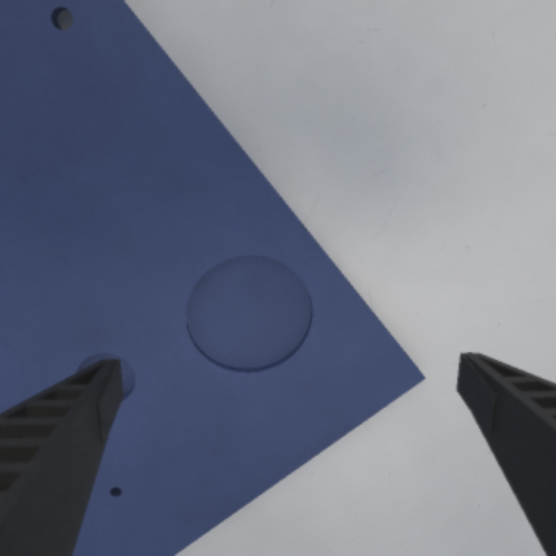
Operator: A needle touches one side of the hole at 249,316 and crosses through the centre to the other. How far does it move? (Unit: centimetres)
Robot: 4.9
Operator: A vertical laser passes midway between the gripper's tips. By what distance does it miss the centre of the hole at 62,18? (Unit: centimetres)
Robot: 11.3
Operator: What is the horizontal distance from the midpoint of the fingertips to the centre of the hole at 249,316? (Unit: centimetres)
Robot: 1.4
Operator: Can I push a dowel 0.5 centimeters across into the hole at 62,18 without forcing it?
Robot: yes
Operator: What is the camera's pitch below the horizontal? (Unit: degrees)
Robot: 69
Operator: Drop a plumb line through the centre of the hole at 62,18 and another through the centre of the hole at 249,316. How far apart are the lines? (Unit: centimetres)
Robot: 12.1
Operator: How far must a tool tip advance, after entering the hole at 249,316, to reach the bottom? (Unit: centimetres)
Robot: 0.4
